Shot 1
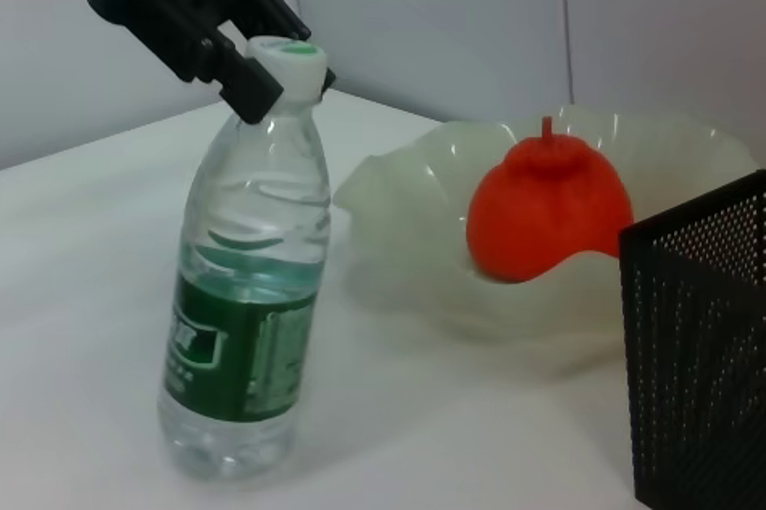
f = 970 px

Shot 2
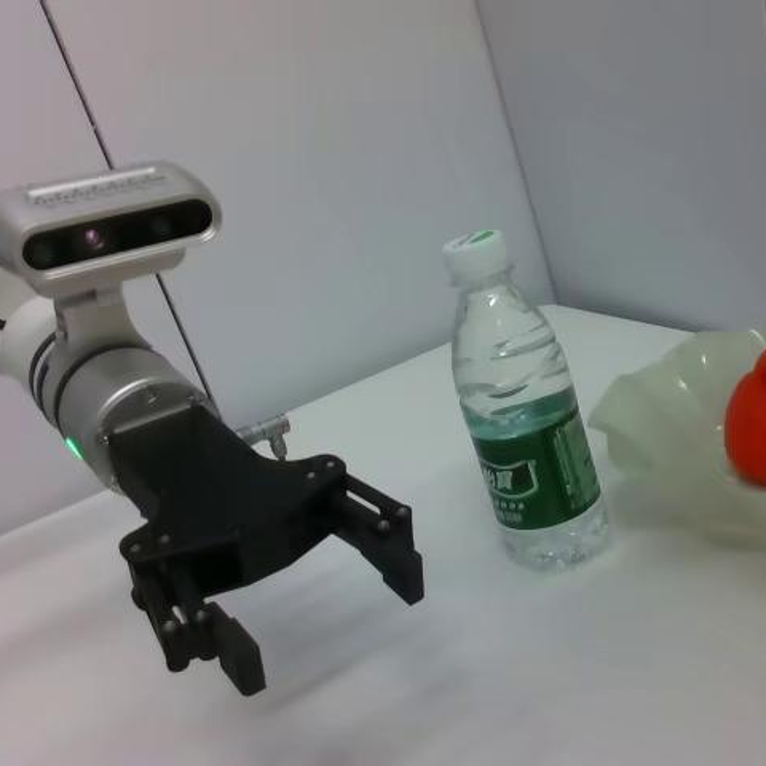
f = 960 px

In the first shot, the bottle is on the left.
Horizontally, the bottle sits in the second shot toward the right.
